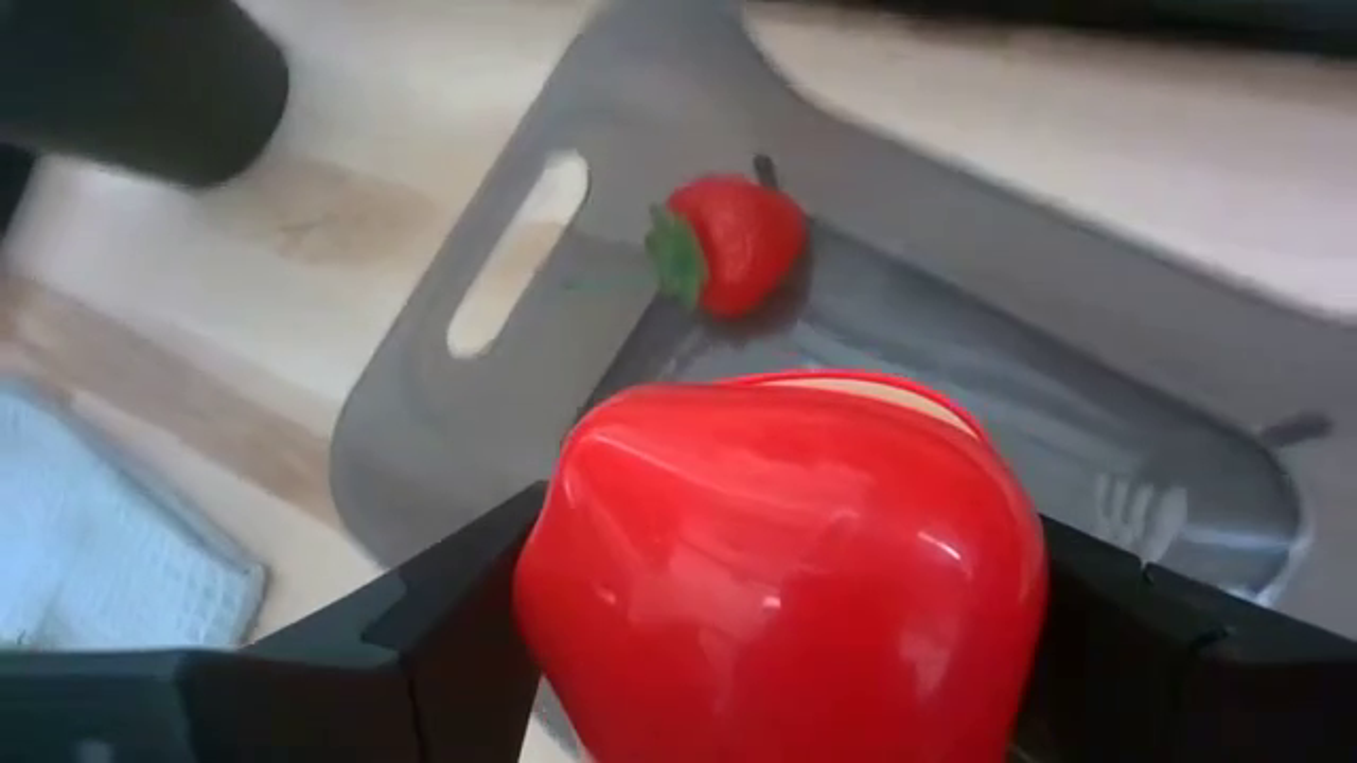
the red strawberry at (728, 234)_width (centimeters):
4.1
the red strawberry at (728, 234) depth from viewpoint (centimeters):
18.2
